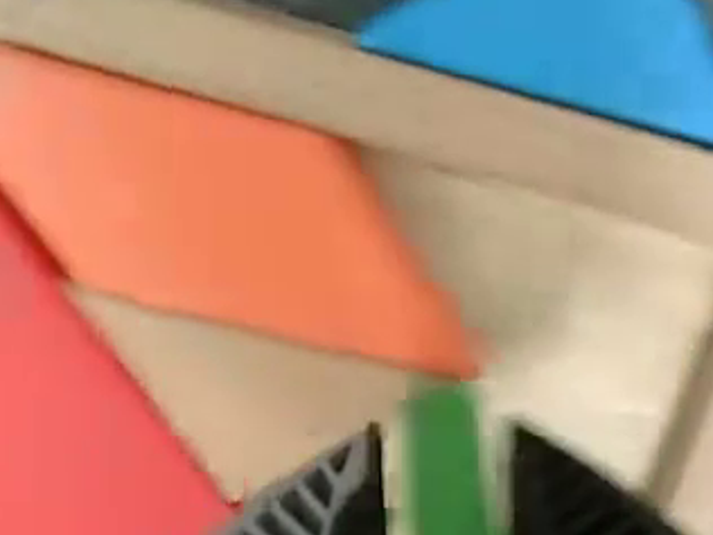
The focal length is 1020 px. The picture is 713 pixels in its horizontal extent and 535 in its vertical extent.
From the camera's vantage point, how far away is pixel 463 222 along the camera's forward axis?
0.120 meters

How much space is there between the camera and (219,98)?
11.3 cm

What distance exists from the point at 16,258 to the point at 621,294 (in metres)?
0.070

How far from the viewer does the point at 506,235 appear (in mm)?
120

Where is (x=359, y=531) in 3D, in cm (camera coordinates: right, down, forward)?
(0.0, 3.0, 11.5)

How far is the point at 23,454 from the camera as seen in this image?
136 millimetres

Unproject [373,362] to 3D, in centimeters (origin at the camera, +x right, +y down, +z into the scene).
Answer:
(0.2, 1.2, 12.6)

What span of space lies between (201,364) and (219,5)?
0.043 meters

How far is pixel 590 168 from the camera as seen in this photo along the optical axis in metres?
0.111

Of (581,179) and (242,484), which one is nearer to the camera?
(581,179)

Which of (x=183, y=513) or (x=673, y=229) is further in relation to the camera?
(x=183, y=513)

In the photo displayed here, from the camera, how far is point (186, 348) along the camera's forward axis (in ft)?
0.418

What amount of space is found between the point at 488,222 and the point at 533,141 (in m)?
0.013

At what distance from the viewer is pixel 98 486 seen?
137 mm

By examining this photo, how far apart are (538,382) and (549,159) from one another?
0.107ft

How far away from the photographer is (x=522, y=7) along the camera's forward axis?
0.107 m

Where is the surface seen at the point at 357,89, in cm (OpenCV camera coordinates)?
(0.0, -1.9, 11.0)

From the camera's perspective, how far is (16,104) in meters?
0.115

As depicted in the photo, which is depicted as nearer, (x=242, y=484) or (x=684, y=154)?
(x=684, y=154)

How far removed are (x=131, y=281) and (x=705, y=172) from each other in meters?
0.067
